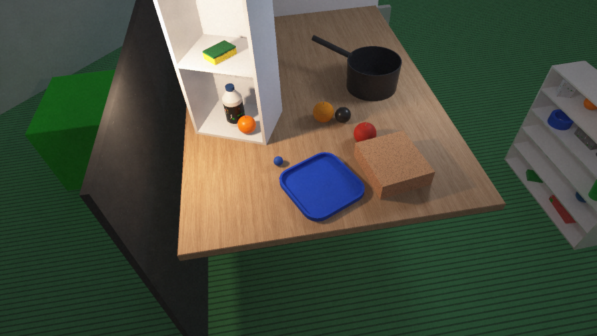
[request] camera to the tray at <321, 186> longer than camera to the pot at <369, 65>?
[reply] No
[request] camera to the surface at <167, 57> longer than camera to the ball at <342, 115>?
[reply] Yes
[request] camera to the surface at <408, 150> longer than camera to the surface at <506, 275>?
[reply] No
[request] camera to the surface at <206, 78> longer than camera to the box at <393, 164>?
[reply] Yes
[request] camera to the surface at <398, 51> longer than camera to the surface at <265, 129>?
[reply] Yes
